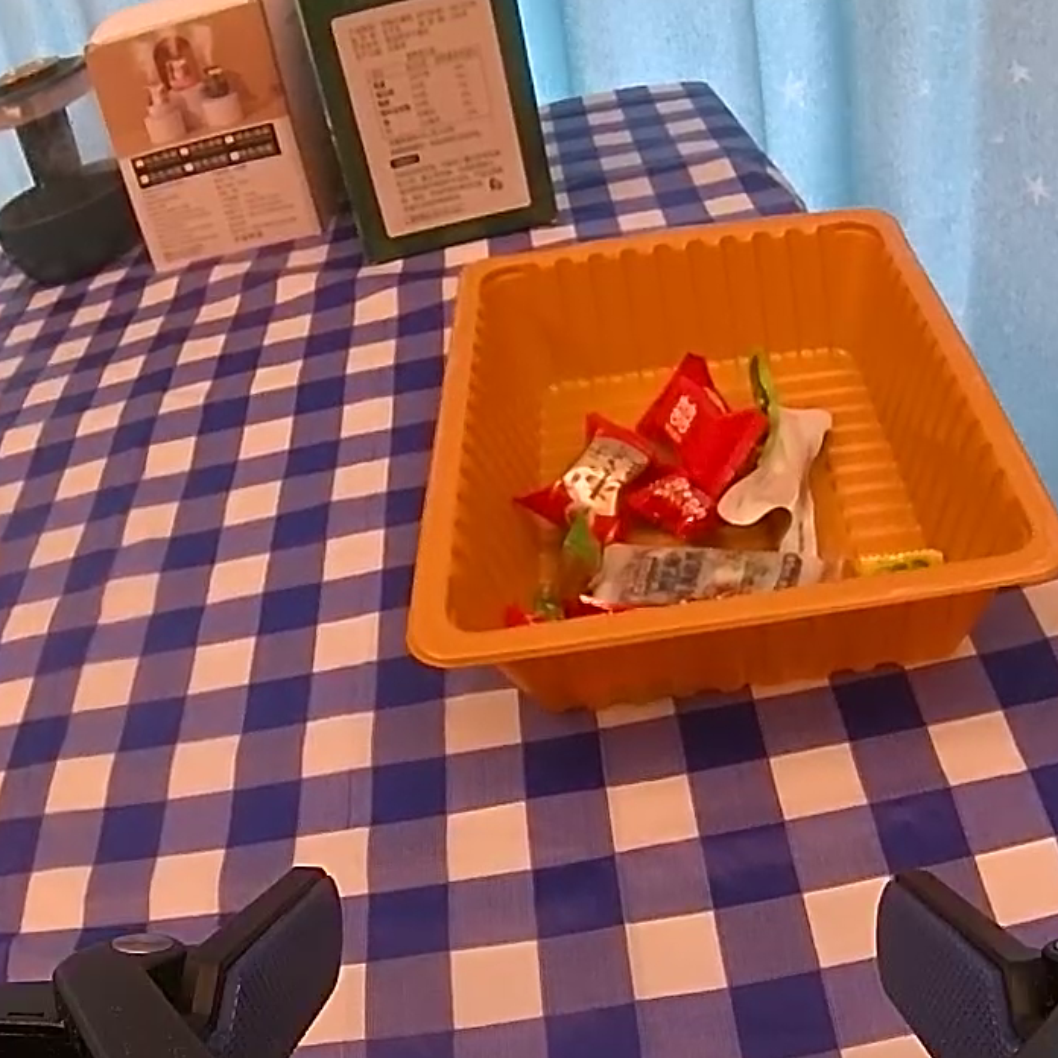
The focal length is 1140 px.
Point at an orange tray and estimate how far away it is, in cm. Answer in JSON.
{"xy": [566, 330], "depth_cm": 55.3}
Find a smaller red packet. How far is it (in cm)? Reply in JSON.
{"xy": [668, 502], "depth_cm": 46.0}
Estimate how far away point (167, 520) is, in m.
0.54
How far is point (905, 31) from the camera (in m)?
0.86
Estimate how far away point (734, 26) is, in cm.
87.3
